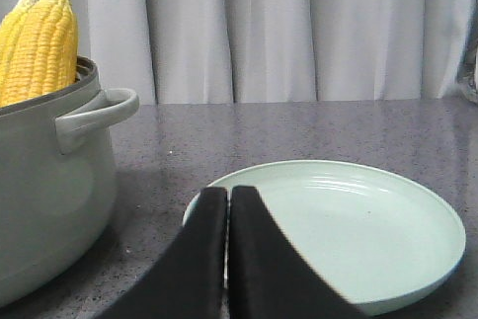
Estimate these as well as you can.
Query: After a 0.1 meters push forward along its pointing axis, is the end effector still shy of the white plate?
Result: yes
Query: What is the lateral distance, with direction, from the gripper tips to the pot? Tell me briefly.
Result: Best guess: 0.123 meters to the left.
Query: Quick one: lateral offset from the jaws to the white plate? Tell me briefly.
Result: That's 0.111 meters to the right.
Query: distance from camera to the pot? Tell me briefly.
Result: Estimated at 0.288 meters.
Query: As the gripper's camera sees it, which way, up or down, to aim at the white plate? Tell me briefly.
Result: That's a move down.
